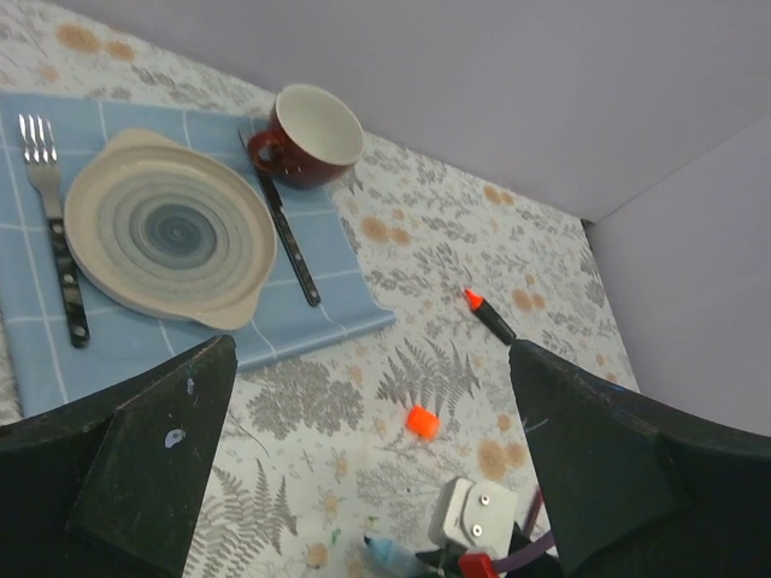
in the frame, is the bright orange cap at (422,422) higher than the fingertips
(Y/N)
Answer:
N.
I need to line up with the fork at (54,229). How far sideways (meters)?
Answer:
0.267m left.
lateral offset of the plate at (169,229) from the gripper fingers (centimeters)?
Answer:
19.5cm left.
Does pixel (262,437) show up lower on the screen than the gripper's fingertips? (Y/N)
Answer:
Y.
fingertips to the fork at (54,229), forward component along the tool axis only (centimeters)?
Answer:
Approx. 20.6cm.
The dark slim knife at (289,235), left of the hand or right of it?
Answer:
Left.
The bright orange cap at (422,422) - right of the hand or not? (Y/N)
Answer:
Y.
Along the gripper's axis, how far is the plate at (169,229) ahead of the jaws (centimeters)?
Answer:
Approx. 24.7cm.
